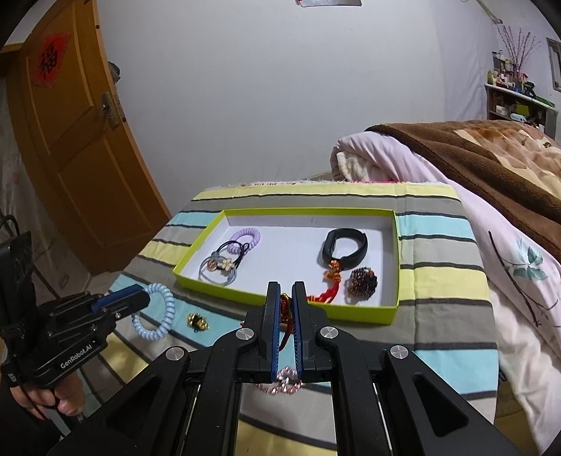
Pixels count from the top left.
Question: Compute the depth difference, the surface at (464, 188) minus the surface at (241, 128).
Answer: -83 cm.

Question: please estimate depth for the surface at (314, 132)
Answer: 127 cm.

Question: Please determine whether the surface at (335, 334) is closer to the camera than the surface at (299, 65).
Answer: Yes.

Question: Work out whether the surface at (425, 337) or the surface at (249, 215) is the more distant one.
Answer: The surface at (249, 215).

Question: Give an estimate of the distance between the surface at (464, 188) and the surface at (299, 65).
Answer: 110 cm.

